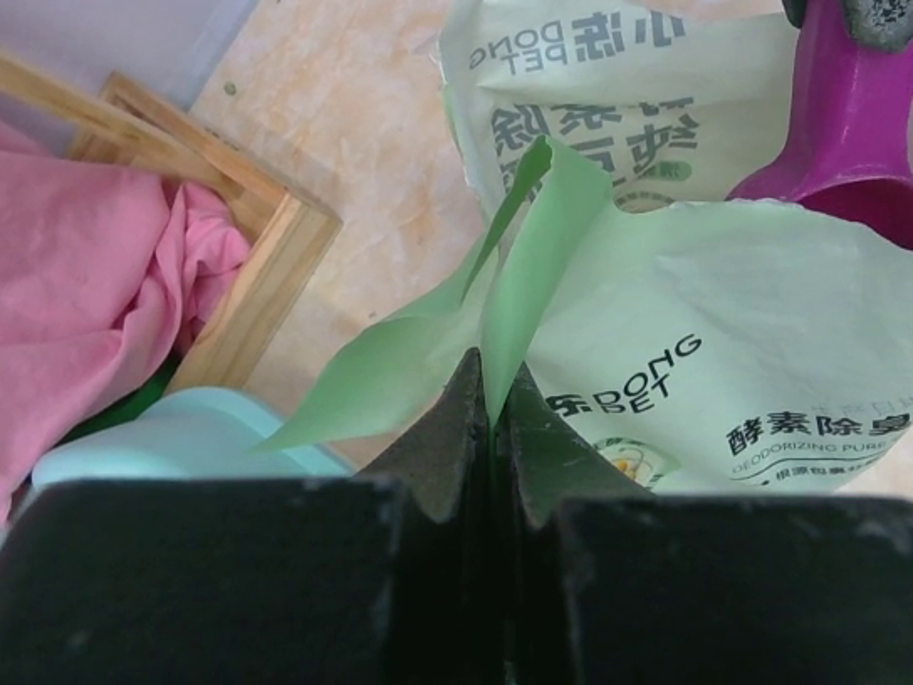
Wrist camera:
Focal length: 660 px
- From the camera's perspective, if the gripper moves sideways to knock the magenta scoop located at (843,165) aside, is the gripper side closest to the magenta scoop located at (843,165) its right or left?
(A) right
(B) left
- A
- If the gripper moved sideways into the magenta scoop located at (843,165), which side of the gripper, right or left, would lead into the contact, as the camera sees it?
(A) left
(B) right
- B
